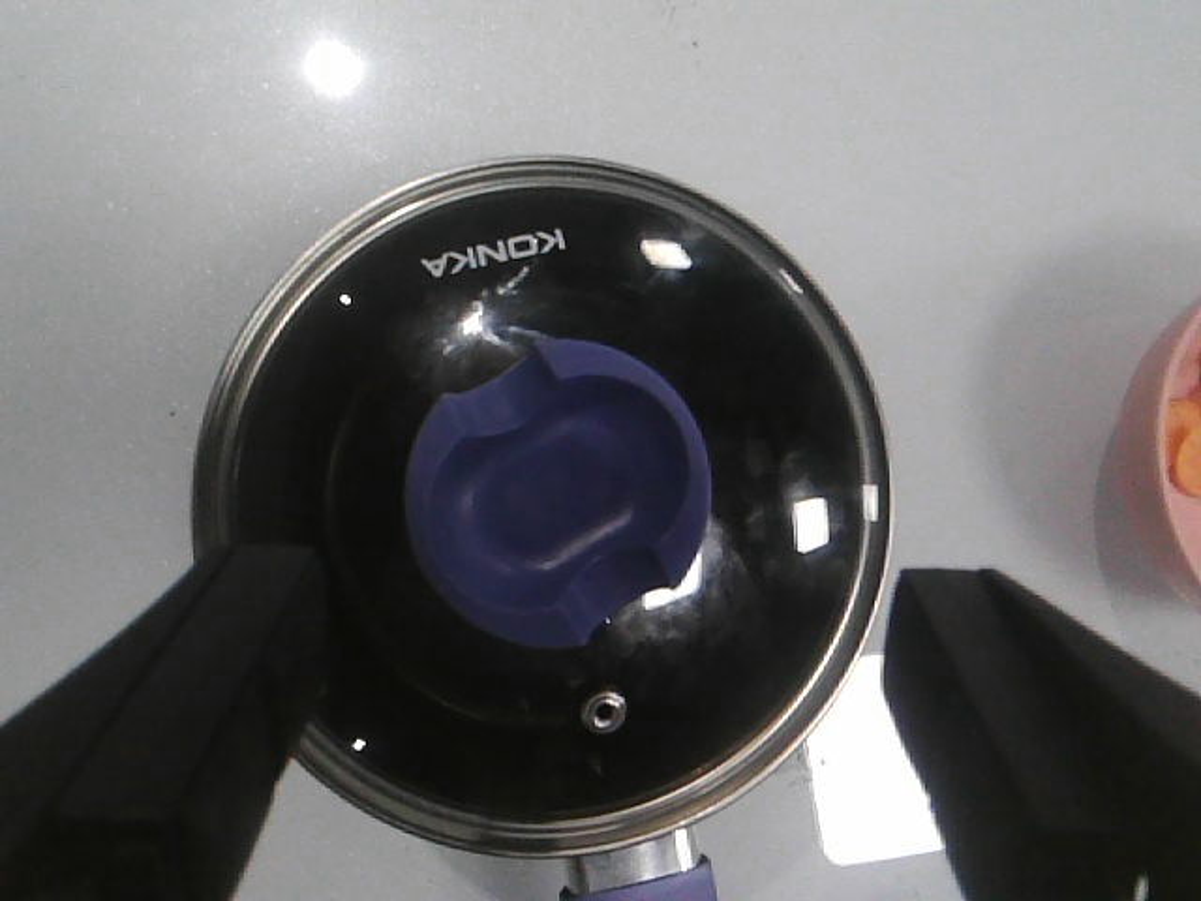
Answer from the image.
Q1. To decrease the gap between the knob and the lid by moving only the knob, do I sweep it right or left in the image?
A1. right

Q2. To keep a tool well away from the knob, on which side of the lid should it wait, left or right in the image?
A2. right

